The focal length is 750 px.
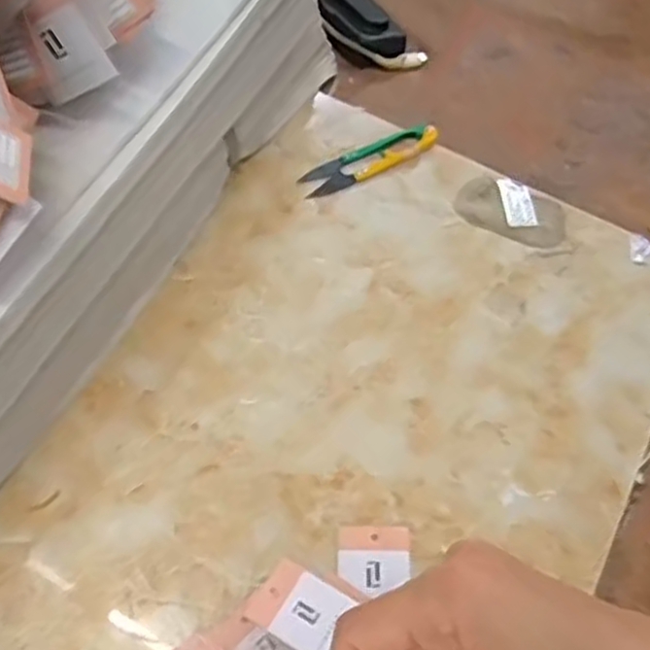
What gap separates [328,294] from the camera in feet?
1.551

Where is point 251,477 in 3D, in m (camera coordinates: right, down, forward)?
(-0.041, 0.085, 0.420)

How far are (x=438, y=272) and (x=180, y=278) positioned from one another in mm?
166

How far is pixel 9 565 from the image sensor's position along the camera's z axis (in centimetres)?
38.9

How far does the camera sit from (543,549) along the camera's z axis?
0.409 meters

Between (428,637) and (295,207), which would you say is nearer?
(428,637)

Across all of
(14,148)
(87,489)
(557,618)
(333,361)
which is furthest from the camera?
(333,361)

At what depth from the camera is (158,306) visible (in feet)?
1.535

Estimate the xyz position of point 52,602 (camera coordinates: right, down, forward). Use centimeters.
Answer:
(-13.8, 14.1, 38.3)

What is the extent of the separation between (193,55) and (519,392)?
0.882 feet

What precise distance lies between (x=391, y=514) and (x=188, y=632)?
121 millimetres

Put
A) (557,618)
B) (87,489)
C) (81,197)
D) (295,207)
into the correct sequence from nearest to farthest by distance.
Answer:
(557,618)
(81,197)
(87,489)
(295,207)

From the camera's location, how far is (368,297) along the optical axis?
1.555 feet

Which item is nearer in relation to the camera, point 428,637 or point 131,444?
point 428,637

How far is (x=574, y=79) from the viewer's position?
1.925 ft

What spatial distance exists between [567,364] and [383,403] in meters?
0.117

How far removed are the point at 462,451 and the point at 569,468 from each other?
6.1 centimetres

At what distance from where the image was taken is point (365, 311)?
470 mm

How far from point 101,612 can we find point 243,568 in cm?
7.4

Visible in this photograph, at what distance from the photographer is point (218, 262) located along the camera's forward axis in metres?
0.481

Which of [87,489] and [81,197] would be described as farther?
[87,489]

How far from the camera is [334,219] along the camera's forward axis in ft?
1.636

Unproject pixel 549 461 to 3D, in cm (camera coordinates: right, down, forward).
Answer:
(12.8, 7.8, 43.1)
